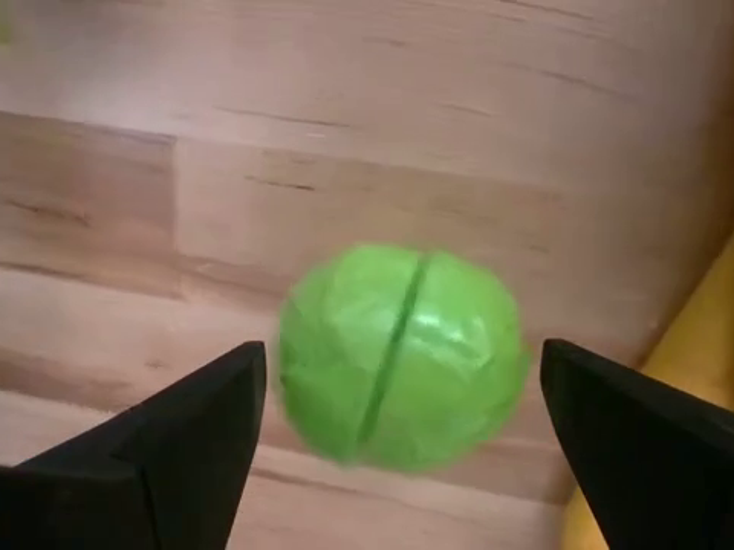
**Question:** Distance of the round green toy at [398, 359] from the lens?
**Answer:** It's about 86 mm away.

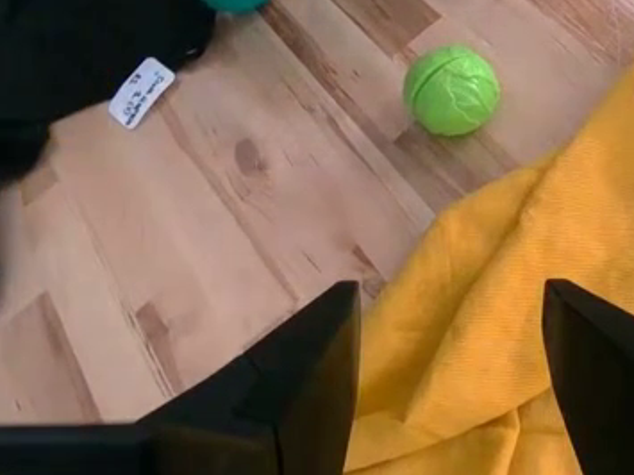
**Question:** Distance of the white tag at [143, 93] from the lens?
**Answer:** It's about 427 mm away.

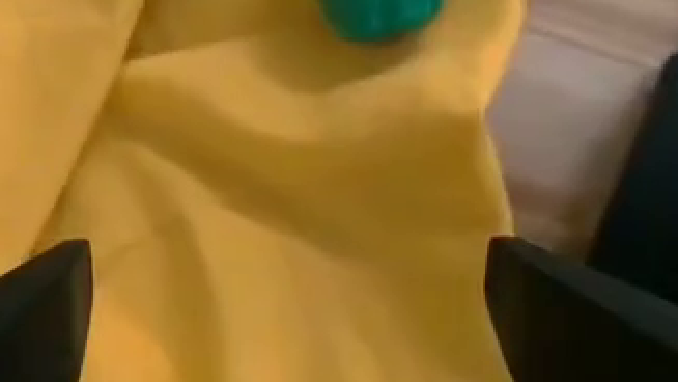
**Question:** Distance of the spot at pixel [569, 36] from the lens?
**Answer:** It's about 223 mm away.

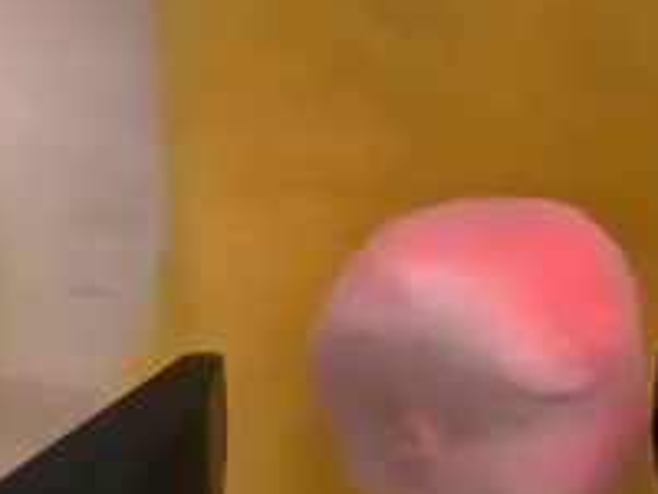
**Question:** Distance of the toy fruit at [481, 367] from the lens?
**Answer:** It's about 90 mm away.

